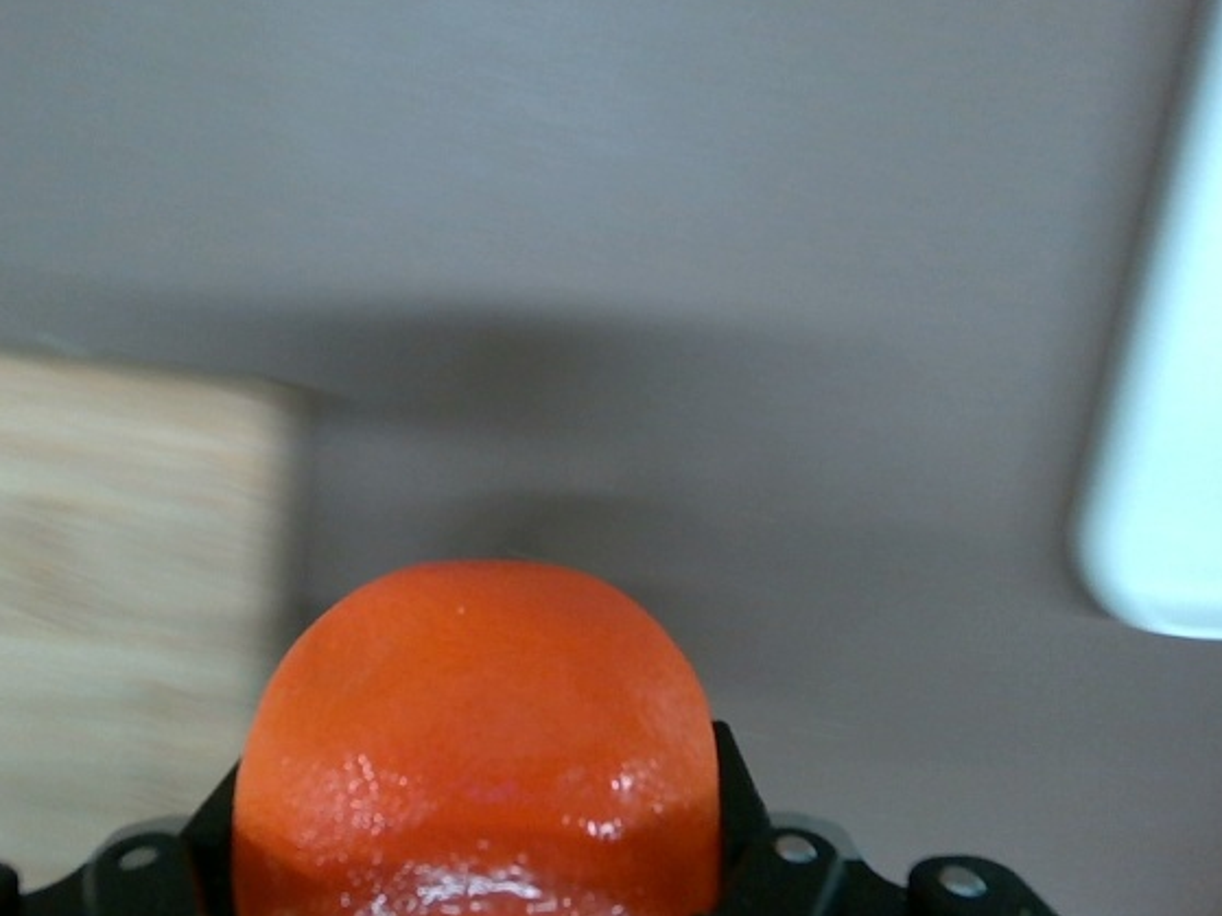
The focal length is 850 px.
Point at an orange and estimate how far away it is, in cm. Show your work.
Position in the image: (482, 759)
Edges: (243, 756), (713, 756)
Size in the image = 713 - 243 = 470 px
Physical size ≈ 6.7 cm
Distance = focal length * physical size / size in the image = 850 * 6.7 / 470 = 12.1 cm
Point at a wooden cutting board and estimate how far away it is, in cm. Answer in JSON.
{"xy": [64, 523], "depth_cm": 21.8}
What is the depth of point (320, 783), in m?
0.110
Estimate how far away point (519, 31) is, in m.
0.209
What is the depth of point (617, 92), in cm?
21.4
